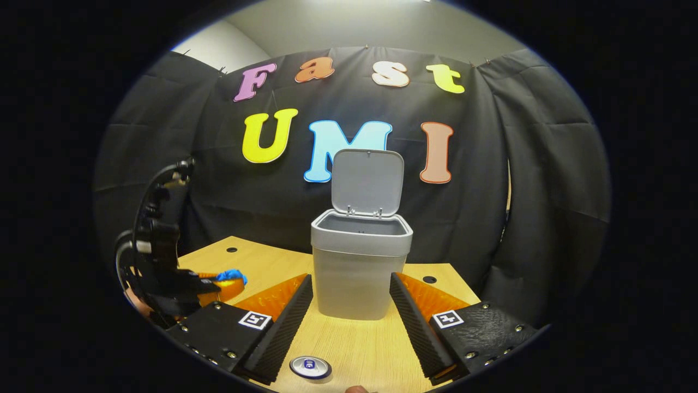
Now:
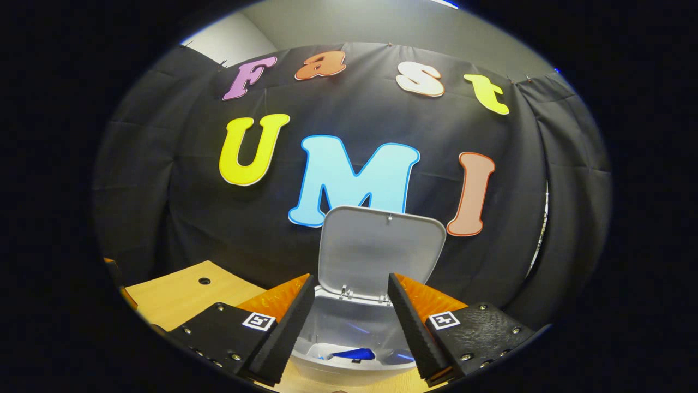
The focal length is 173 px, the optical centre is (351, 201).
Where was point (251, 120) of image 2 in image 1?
[266, 115]
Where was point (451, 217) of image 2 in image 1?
[421, 168]
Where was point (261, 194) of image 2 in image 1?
[281, 166]
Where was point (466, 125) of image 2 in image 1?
[427, 104]
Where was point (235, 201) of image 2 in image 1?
[259, 175]
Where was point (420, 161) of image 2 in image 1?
[392, 131]
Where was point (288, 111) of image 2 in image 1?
[295, 106]
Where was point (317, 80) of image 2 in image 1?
[313, 82]
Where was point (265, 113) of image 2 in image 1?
[276, 109]
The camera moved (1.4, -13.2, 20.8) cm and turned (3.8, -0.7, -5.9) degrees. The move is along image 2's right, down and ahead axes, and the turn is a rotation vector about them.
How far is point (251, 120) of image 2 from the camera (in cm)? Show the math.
In image 1: (266, 115)
Lens distortion: too large to triangulate
Estimated depth ~ 50.4 cm
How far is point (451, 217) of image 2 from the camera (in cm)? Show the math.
In image 1: (421, 168)
Lens distortion: too large to triangulate
Estimated depth ~ 45.3 cm
